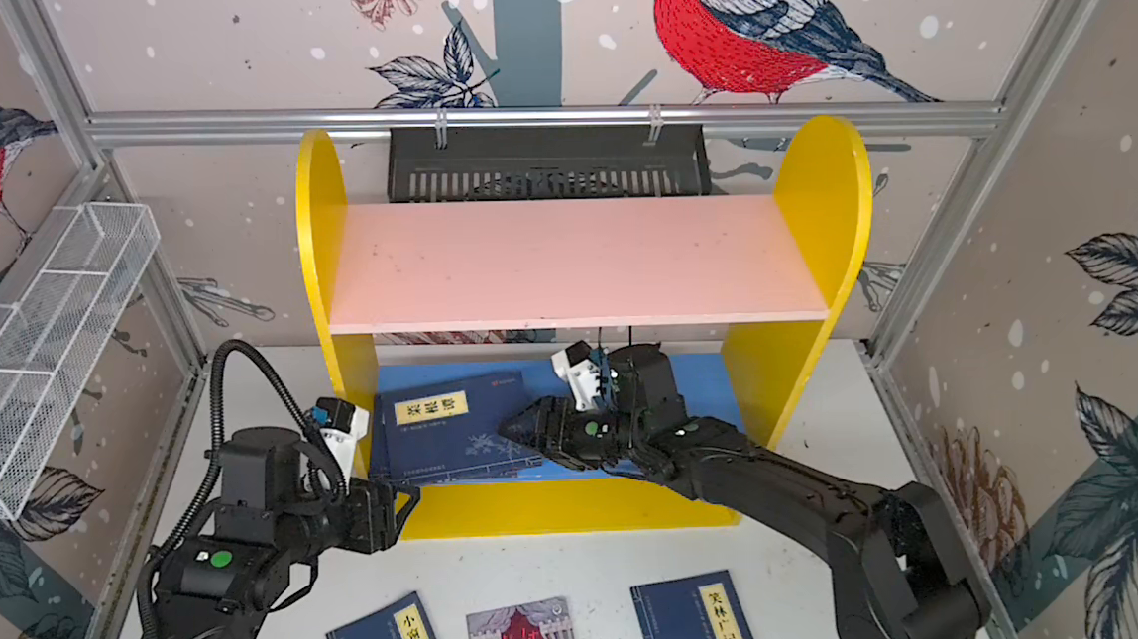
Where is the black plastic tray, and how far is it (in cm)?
(452, 170), 95.5 cm
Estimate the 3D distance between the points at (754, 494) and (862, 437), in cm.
58.7
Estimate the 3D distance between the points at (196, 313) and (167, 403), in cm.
15.9
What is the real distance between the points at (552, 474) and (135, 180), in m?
0.715
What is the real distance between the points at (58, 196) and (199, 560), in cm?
63.2
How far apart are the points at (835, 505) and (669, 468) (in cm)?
17.9
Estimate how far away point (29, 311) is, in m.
0.796
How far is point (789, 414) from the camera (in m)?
0.829
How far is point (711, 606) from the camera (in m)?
0.917
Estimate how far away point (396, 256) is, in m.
0.758
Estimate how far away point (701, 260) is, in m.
0.763
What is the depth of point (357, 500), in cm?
68.3
